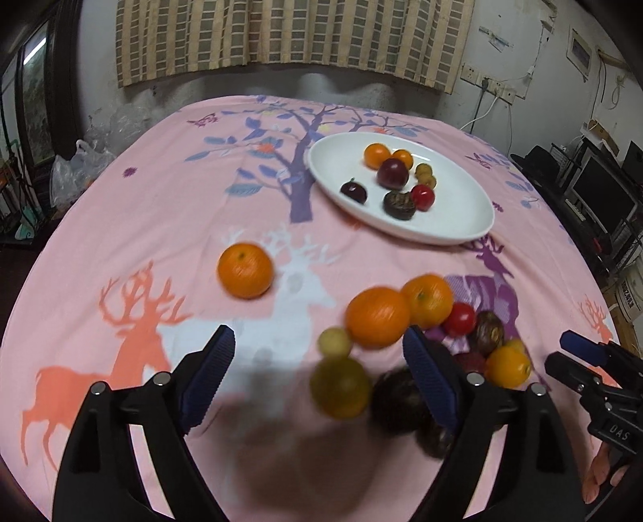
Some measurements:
Could you estimate how far the point at 166,378 is from the camera in cm? -> 6.8 cm
For this image, is the camera closer to the point at 310,299 or not, when compared with the point at 399,119? Return a boolean. -> True
What is the depth value of the point at 404,68 in cm? -> 62.2 cm
